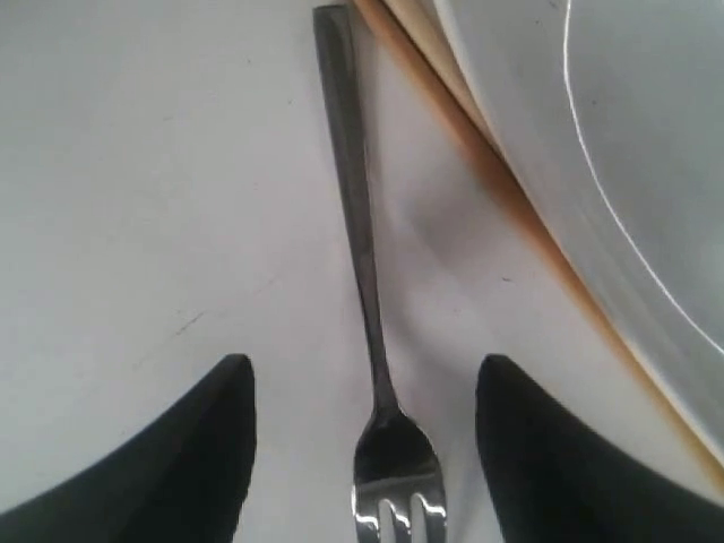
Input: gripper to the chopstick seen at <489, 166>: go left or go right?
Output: right
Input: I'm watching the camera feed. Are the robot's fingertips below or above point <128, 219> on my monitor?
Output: below
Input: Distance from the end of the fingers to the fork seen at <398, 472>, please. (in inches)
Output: approximately 1.4 in
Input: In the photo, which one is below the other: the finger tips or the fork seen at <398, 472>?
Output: the fork seen at <398, 472>
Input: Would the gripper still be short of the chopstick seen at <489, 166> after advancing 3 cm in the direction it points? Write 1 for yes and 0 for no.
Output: 1
